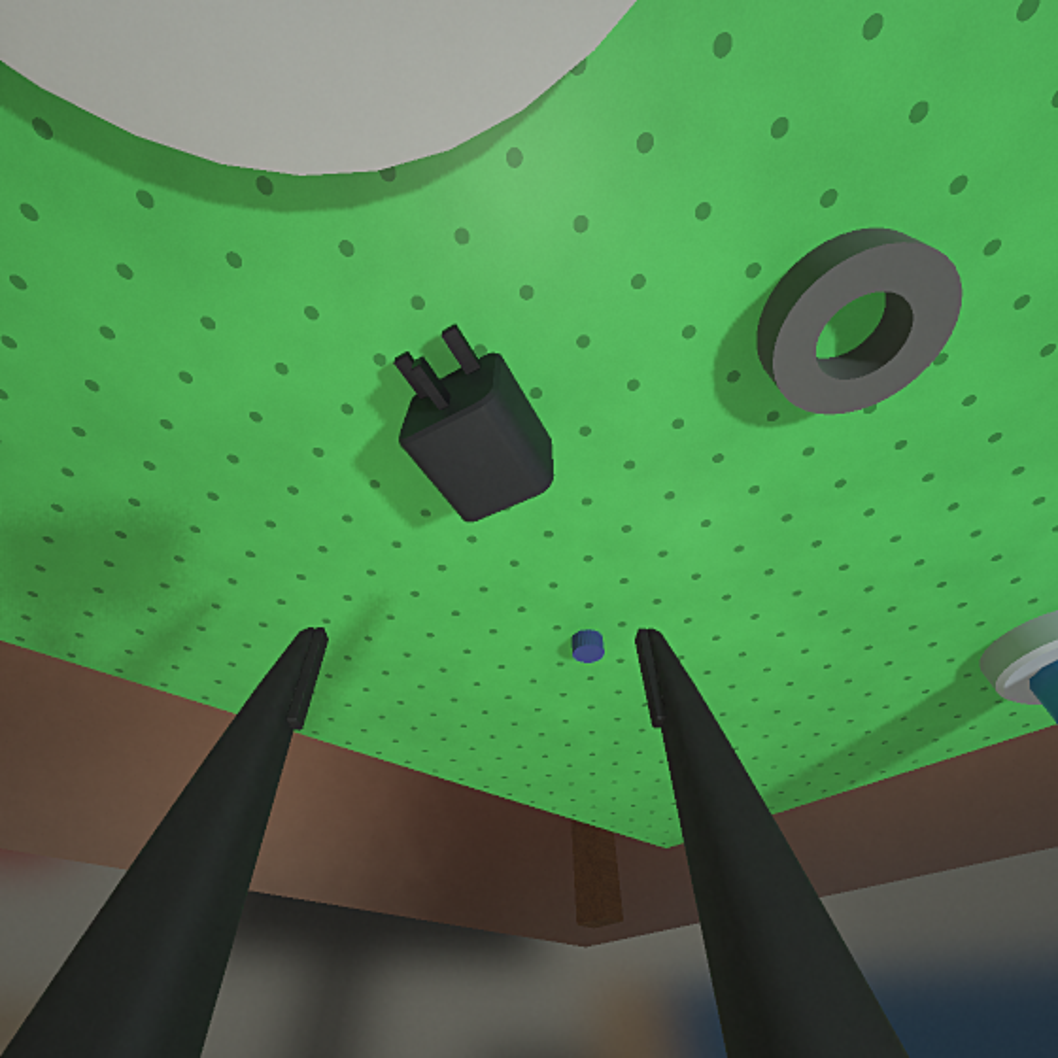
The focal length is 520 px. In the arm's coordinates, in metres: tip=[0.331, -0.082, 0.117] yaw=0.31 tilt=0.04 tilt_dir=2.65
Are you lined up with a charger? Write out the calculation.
Charger: at (475, 431)
Where the gripper would land: (498, 442)
Error right in the picture ≈ -0.008 m
Error up in the picture ≈ 0.005 m
Picture right, in the arm's axes = (cos(yaw), sin(yaw)) = (cos(0.31), sin(0.31)) = (0.952, 0.305)
Picture up, in the arm's axes = (-sin(yaw), cos(yaw)) = (-0.305, 0.952)
Move = error right × picture right + error up × picture up = -0.008 × (0.952, 0.305) + 0.005 × (-0.305, 0.952) = (-0.009, 0.002) m
Goal = tip + move = (0.331, -0.082) + (-0.009, 0.002) = (0.322, -0.080) m
Distance to move = √((-0.009)² + 0.002²) = 0.009 m
Lined up (within 0.02 m)? 0.009 < 0.02, so yes
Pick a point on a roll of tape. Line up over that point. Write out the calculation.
Roll of tape: at (894, 335)
Where the gripper would land: (498, 442)
Error right in the picture ≈ 0.145 m
Error up in the picture ≈ 0.034 m
Picture right, in the arm's axes = (cos(yaw), sin(yaw)) = (cos(0.31), sin(0.31)) = (0.952, 0.305)
Picture up, in the arm's axes = (-sin(yaw), cos(yaw)) = (-0.305, 0.952)
Move = error right × picture right + error up × picture up = 0.145 × (0.952, 0.305) + 0.034 × (-0.305, 0.952) = (0.128, 0.077) m
Goal = tip + move = (0.331, -0.082) + (0.128, 0.077) = (0.459, -0.005) m
Distance to move = √(0.128² + 0.077²) = 0.149 m
Lined up before the move (within 0.02 m)? 0.149 ≥ 0.02, so no
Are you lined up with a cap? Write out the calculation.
Cap: at (588, 647)
Where the gripper would land: (498, 442)
Error right in the picture ≈ 0.056 m
Error up in the picture ≈ -0.168 m
Picture right, in the arm's axes = (cos(yaw), sin(yaw)) = (cos(0.31), sin(0.31)) = (0.952, 0.305)
Picture up, in the arm's axes = (-sin(yaw), cos(yaw)) = (-0.305, 0.952)
Move = error right × picture right + error up × picture up = 0.056 × (0.952, 0.305) + (-0.168) × (-0.305, 0.952) = (0.105, -0.143) m
Goal = tip + move = (0.331, -0.082) + (0.105, -0.143) = (0.436, -0.225) m
Distance to move = √(0.105² + (-0.143)²) = 0.177 m
Lined up (within 0.02 m)? 0.177 ≥ 0.02, so no
